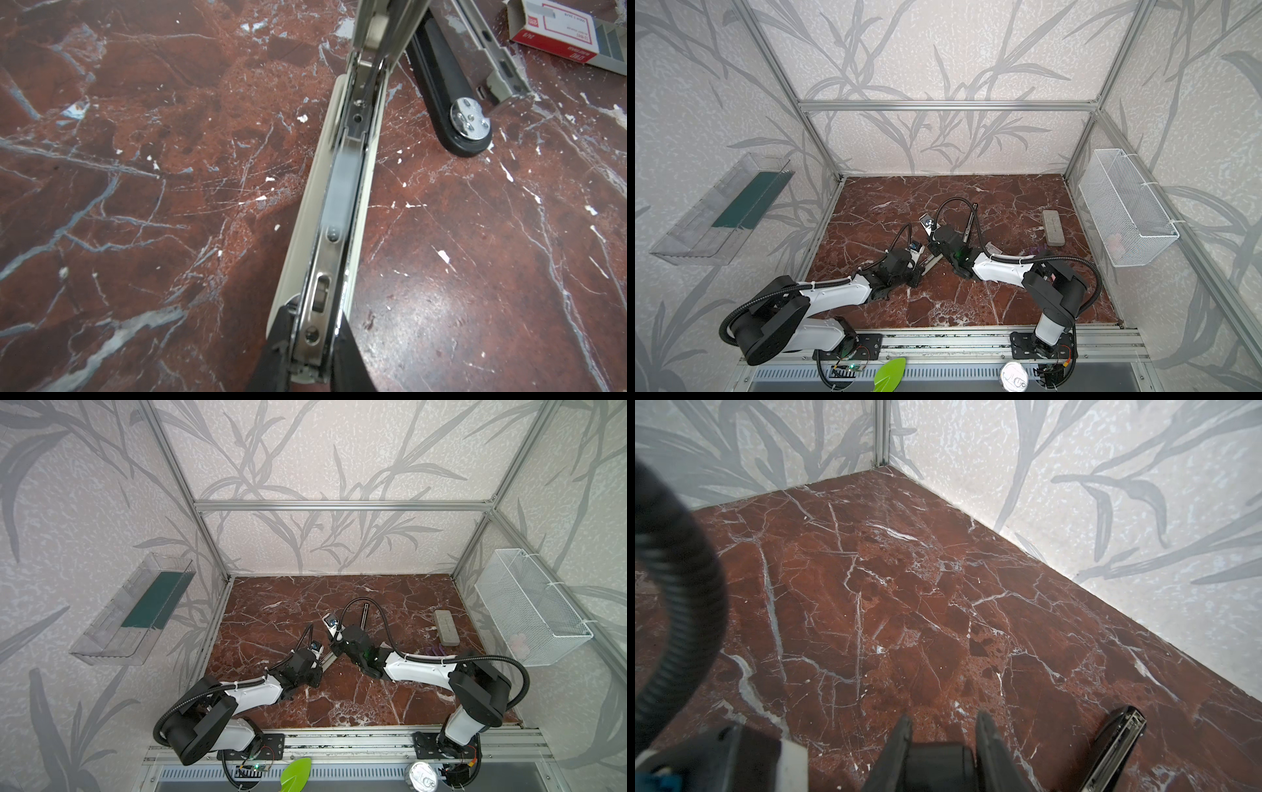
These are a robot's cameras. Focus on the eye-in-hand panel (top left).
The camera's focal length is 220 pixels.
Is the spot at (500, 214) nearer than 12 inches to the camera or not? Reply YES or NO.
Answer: YES
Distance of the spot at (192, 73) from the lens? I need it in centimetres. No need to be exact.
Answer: 13 centimetres
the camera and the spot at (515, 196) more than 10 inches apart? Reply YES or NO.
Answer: NO
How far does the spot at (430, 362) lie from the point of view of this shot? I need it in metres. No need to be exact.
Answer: 0.11 metres
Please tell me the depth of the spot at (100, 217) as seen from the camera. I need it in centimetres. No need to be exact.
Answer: 11 centimetres
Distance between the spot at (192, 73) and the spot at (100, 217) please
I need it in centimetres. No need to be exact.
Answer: 9 centimetres
